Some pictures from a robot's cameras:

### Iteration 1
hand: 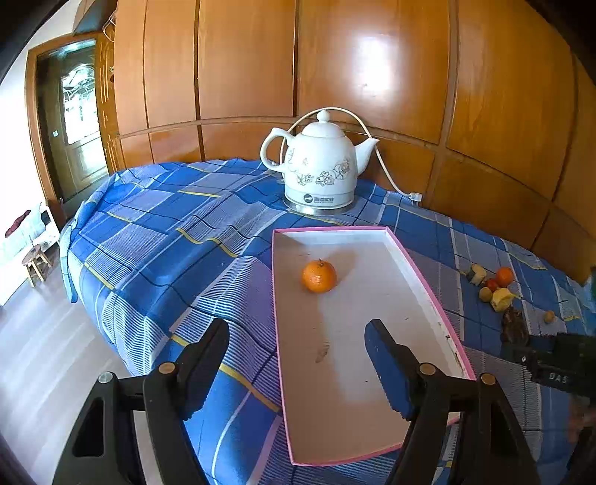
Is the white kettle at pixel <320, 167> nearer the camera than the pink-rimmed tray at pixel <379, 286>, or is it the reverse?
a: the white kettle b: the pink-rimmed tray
b
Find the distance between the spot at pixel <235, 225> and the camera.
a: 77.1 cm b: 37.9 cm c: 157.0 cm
b
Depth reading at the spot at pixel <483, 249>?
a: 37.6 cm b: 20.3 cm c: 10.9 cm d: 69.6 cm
a

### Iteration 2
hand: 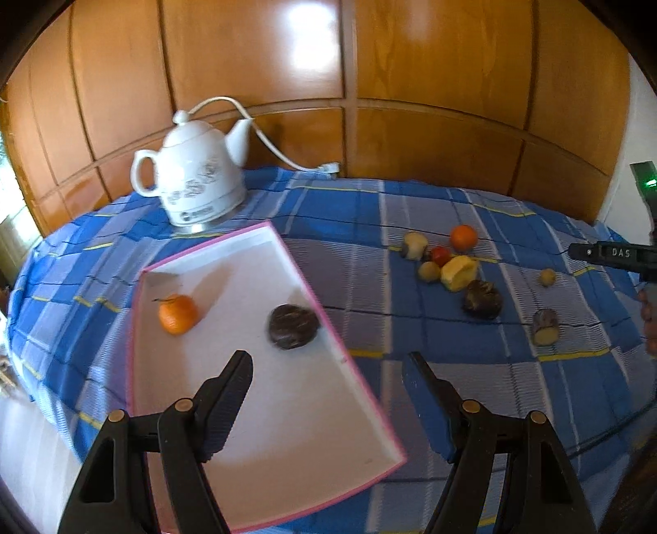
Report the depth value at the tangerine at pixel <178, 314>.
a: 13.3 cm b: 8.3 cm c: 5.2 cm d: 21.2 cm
d
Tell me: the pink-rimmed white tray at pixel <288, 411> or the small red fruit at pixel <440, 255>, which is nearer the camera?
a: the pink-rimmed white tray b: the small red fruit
a
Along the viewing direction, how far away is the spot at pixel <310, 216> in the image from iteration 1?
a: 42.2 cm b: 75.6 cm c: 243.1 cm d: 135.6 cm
a
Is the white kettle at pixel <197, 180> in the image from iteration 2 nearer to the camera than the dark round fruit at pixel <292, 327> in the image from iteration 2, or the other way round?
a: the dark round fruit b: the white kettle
a

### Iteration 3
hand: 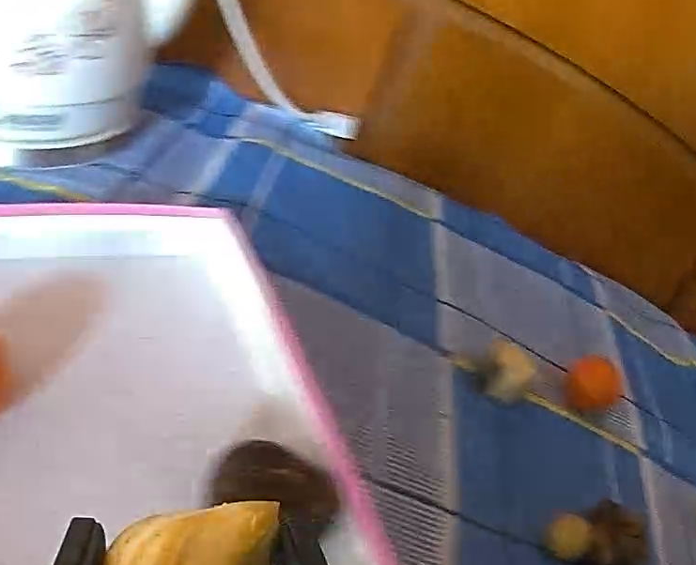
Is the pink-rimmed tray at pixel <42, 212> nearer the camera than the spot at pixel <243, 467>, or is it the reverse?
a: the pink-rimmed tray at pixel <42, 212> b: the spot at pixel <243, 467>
b

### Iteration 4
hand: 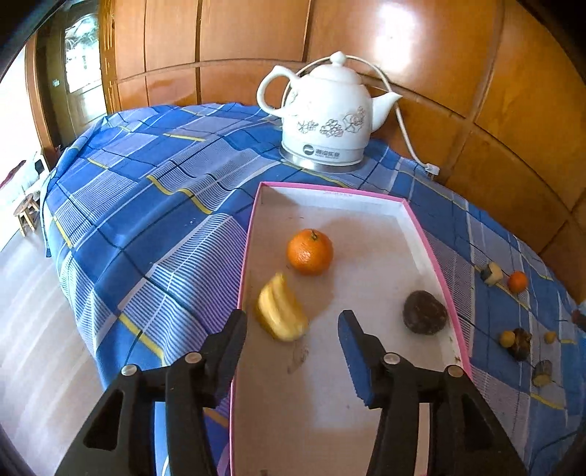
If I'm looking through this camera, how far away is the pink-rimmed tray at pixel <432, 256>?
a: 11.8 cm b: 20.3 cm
b
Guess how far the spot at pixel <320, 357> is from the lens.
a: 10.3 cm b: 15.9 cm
b
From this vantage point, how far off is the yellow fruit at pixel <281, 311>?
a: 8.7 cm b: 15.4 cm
b

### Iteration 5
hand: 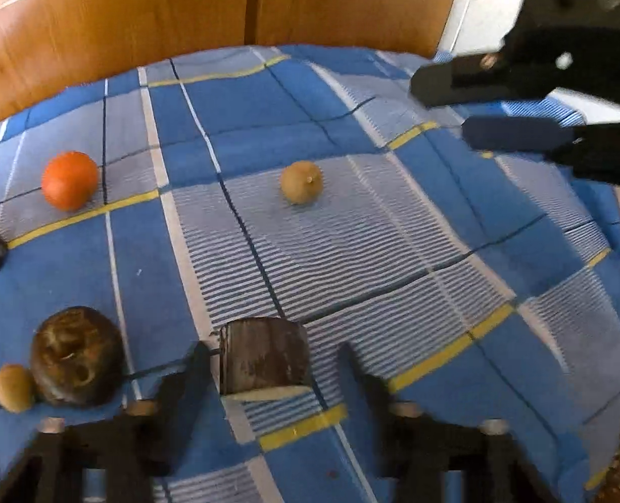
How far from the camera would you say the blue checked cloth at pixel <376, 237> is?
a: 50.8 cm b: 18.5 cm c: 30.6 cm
b

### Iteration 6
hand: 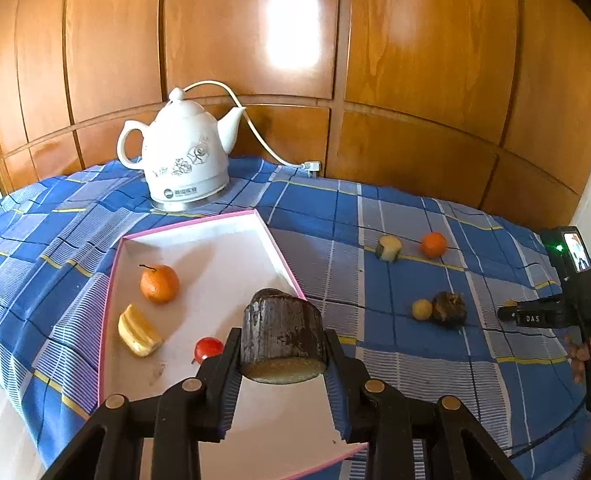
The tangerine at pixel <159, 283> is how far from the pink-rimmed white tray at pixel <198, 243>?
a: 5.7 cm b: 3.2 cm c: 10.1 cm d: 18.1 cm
c
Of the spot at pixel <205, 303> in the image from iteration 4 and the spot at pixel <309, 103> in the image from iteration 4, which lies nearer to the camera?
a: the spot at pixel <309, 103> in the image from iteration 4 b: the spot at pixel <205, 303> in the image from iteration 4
b
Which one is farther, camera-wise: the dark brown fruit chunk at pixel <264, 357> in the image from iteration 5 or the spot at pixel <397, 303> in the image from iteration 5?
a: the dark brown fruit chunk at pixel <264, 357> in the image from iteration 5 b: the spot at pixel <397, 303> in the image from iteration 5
b
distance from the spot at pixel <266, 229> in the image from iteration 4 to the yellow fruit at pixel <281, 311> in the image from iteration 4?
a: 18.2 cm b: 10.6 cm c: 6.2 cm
b
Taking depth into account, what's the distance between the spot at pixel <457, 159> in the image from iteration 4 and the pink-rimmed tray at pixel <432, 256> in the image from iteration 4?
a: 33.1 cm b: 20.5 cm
a
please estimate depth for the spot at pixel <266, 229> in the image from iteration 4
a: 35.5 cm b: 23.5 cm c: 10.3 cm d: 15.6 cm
b
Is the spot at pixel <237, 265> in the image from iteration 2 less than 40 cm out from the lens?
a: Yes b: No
a
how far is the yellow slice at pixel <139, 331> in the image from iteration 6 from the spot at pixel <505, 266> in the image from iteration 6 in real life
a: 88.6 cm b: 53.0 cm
b
